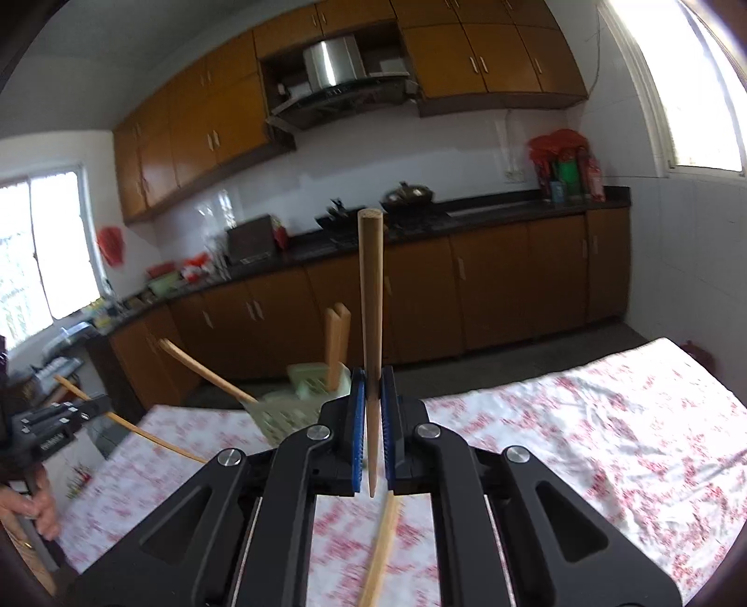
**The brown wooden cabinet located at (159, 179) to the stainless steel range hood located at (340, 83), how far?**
Just about 148.9 cm.

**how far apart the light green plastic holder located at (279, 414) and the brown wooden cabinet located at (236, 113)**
Around 185.0 cm, point to point.

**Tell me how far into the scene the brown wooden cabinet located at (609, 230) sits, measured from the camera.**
I'd estimate 117.1 cm.

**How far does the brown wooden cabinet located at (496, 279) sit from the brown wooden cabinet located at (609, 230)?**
Around 77.7 cm, point to point.

